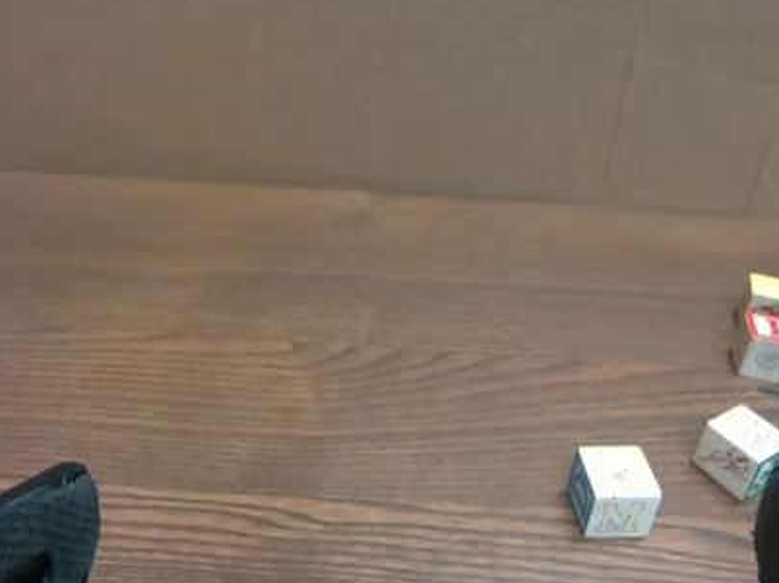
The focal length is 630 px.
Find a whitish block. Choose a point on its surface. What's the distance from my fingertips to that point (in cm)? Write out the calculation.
Where the fingertips would meet: at (411, 499), depth ~ 9.5 cm
Whitish block: at (613, 485), depth ~ 27.7 cm
Forward = object depth - fingertip depth = 27.7 - 9.5 = 18.2 cm
Right of the fingertips ~ 8.7 cm
Down from the fingertips ~ 5.8 cm
Straight-line distance = sqrt(forward**2 + right**2 + down**2) = sqrt(18.2**2 + 8.7**2 + 5.8**2) = 21.0 cm
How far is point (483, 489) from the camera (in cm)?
30.9
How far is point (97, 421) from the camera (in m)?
0.333
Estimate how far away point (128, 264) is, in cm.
47.4
